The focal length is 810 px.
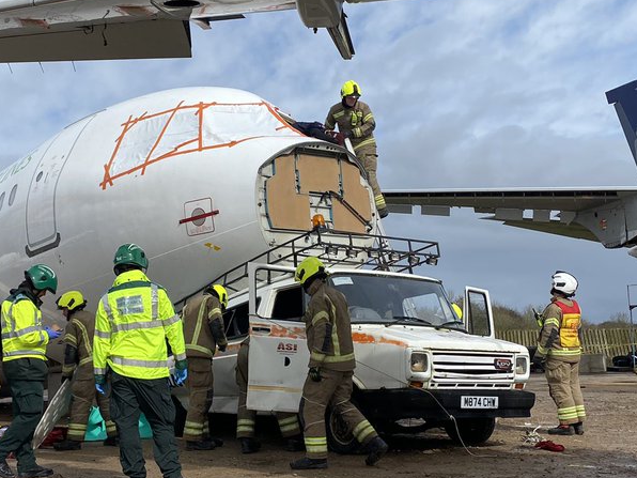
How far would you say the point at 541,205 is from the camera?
2318cm

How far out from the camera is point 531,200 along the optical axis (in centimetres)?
2320

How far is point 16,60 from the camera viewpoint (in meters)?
6.23

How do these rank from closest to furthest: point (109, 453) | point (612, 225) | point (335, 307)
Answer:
point (335, 307), point (109, 453), point (612, 225)

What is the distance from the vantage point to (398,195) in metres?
25.8

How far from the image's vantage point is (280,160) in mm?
8999

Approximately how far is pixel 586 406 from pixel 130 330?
31.8 ft

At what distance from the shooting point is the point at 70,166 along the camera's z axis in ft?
31.7

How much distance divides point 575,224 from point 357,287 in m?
15.8

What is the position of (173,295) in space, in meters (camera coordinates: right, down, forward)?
(-1.68, 0.66, 9.29)

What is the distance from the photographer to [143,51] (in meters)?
5.95

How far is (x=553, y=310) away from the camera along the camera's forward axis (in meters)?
10.1

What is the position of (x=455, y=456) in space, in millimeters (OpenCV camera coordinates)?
(1323, 2114, 8069)

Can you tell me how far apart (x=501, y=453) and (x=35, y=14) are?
5.90 m

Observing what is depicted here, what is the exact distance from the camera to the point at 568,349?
9971mm

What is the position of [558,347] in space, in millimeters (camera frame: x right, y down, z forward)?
(2826, 1283, 9968)

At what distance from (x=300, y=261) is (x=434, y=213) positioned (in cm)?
1668

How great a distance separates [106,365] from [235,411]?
318 centimetres

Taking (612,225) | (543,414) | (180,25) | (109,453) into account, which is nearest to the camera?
(180,25)

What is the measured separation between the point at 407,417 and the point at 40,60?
4562 mm

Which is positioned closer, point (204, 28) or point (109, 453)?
point (204, 28)

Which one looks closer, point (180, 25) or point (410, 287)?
point (180, 25)

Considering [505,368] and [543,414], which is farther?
[543,414]
